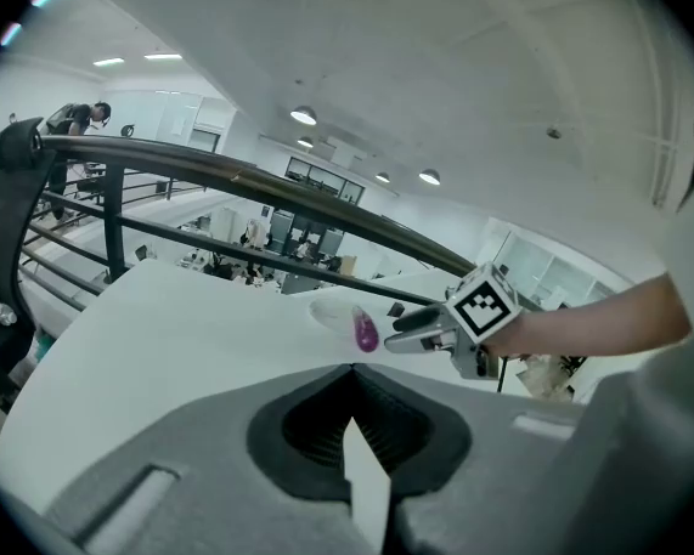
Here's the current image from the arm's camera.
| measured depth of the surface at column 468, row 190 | 426.0 centimeters |
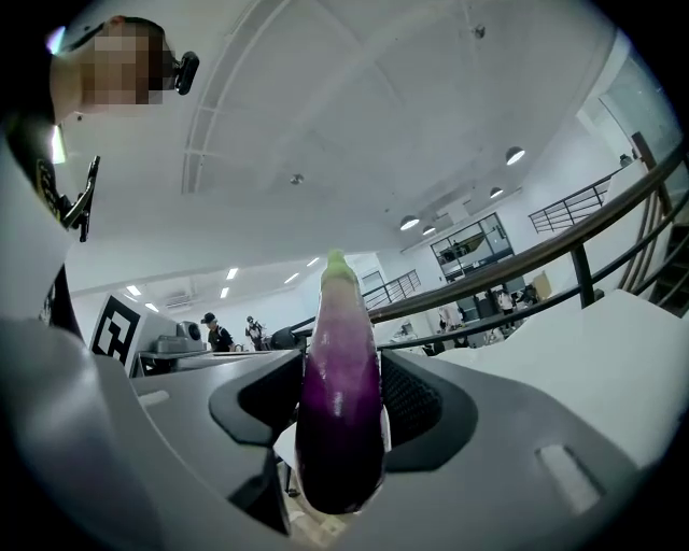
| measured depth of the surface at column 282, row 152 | 224.6 centimeters |
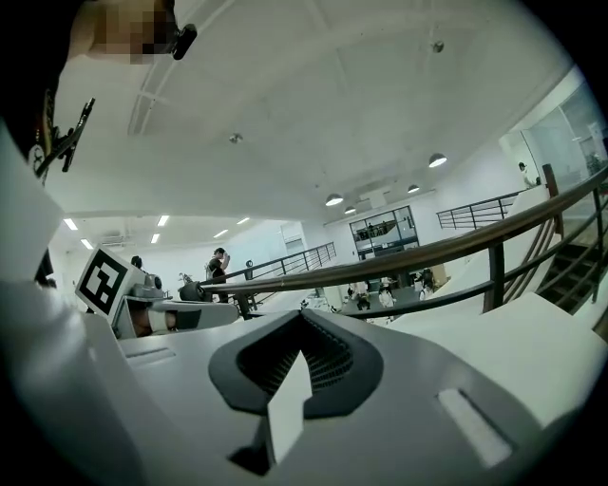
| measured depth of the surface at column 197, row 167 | 218.9 centimeters |
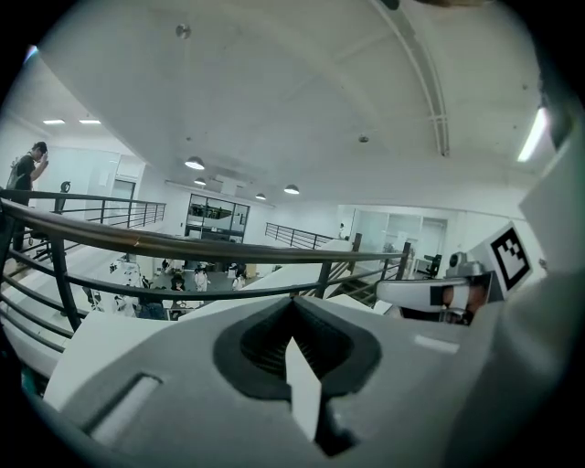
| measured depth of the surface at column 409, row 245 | 275.6 centimeters |
